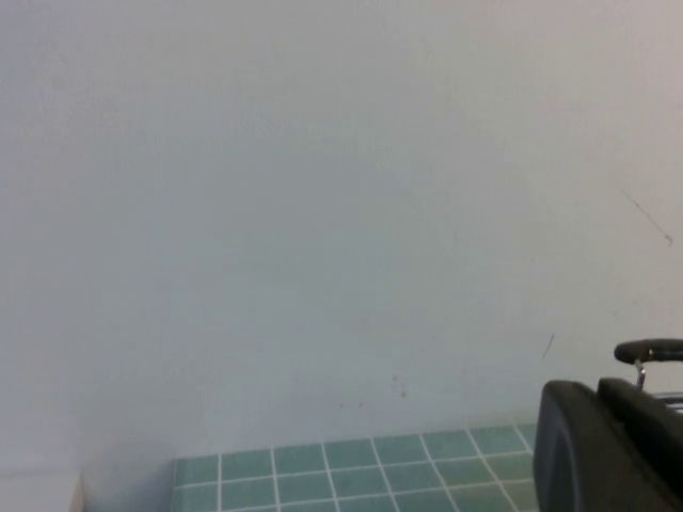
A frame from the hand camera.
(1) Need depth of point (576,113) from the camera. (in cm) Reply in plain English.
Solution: Around 55.8 centimetres.
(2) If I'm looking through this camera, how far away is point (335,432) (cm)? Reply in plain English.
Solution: About 61.4 centimetres from the camera.
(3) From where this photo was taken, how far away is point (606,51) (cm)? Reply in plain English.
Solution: I'd estimate 54.4 centimetres.
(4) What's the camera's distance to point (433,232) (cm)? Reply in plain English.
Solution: About 56.8 centimetres from the camera.
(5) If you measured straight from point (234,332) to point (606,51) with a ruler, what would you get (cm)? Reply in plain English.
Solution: The distance is about 39.5 centimetres.
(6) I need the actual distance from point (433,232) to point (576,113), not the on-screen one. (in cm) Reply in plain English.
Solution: About 15.8 centimetres.
